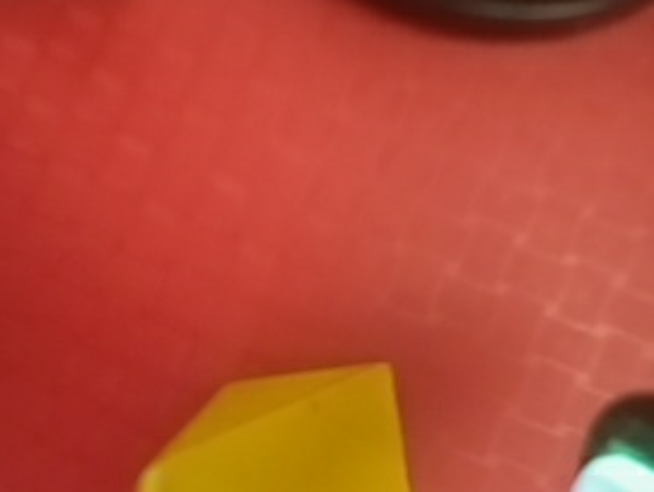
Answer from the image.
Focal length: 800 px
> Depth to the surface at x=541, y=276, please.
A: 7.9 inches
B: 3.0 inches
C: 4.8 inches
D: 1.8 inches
C
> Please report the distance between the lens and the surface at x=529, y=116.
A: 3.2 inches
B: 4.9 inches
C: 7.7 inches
B
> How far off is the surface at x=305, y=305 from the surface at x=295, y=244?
0.4 inches.
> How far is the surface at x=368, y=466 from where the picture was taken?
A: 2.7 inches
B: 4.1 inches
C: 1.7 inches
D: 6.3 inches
B
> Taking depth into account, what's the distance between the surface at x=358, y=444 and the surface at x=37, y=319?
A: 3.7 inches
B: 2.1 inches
B
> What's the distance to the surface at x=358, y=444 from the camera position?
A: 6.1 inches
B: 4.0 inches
B
